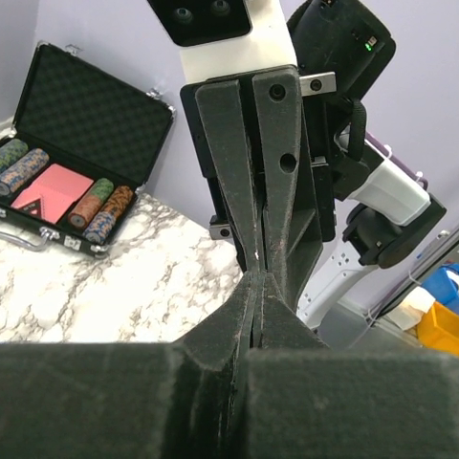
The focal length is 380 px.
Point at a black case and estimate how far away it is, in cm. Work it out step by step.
Location: (98, 126)
Opposite edges: (18, 244), (108, 74)
Apparent span = sqrt((108 - 18)^2 + (244 - 74)^2) = 192 px
Physical span ≈ 39.9 cm
Distance = focal length * physical span / apparent span = 380 * 39.9 / 192 = 79.0 cm
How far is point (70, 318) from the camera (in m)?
0.631
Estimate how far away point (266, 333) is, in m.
0.086
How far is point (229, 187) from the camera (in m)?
0.175
